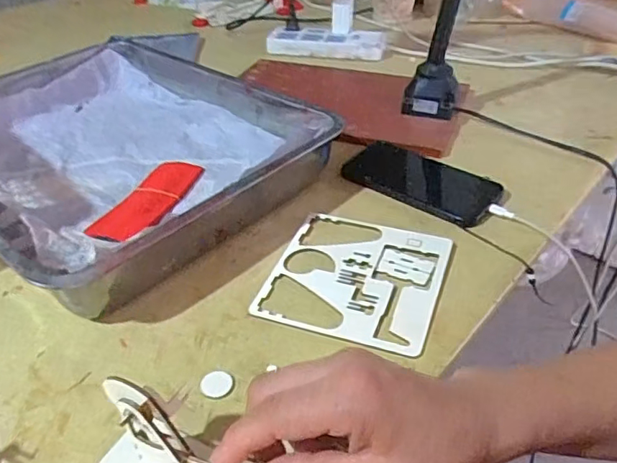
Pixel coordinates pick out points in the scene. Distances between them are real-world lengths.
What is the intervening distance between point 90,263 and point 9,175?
279 mm

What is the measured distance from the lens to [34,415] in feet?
1.234

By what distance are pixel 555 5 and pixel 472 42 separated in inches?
8.33

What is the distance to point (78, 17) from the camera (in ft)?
3.719

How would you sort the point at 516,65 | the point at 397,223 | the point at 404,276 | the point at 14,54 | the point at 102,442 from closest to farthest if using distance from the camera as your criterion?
the point at 102,442
the point at 404,276
the point at 397,223
the point at 516,65
the point at 14,54

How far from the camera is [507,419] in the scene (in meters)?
0.280

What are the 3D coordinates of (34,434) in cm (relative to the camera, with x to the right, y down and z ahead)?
(-18.4, 13.6, 36.5)

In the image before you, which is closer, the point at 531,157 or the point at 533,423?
the point at 533,423

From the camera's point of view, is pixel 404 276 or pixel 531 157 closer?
pixel 404 276

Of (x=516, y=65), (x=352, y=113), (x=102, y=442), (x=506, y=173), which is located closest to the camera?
(x=102, y=442)

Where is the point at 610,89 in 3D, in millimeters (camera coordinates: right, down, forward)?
(435, -204, 781)

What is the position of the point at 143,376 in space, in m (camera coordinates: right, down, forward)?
(-0.121, 0.106, 0.397)

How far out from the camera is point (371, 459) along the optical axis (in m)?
0.269

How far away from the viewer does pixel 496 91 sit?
2.545ft

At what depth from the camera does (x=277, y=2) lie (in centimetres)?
111.0

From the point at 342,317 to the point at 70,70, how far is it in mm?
559

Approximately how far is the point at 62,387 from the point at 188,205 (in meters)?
0.224

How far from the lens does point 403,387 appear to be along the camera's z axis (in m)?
0.270

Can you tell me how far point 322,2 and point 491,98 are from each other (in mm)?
518

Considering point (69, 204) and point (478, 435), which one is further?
point (69, 204)

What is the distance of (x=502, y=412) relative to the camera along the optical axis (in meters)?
0.282

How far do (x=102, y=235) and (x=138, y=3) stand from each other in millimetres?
877

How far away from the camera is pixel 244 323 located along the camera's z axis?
43.8 cm
